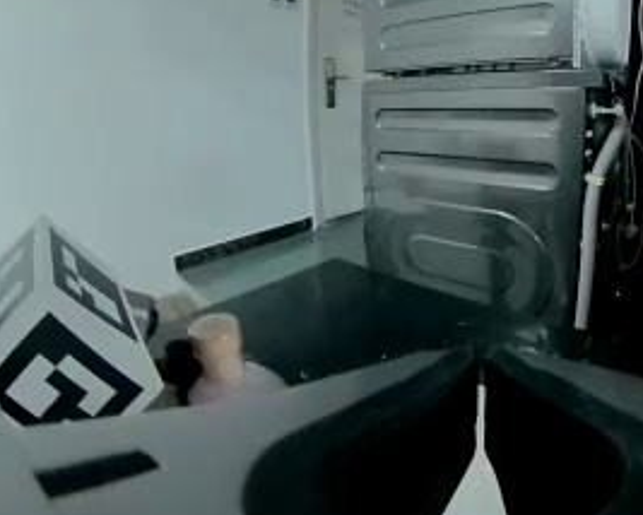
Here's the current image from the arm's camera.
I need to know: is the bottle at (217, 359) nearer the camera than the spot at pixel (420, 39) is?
yes
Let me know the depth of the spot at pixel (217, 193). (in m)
~2.224 m
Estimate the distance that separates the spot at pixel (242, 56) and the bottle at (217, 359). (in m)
~2.189 m
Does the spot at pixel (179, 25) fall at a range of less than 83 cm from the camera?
no
